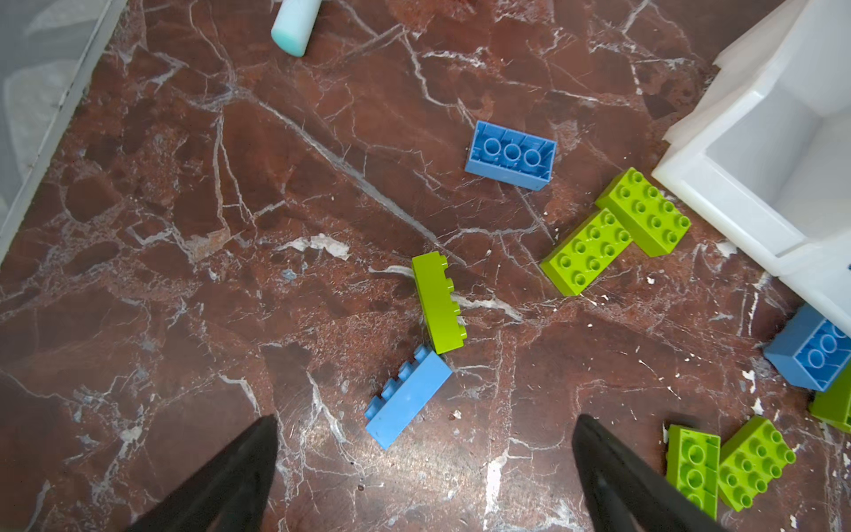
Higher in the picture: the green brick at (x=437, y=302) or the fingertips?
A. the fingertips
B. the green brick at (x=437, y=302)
B
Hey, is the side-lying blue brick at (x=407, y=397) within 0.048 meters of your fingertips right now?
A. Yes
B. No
B
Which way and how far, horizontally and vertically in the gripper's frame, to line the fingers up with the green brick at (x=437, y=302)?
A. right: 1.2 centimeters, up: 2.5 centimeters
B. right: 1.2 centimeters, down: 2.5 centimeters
B
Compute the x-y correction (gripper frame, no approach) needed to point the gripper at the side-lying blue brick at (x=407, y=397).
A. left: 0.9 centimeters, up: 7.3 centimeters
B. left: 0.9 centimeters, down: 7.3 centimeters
B
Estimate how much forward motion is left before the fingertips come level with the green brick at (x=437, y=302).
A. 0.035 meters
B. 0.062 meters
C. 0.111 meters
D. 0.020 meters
C
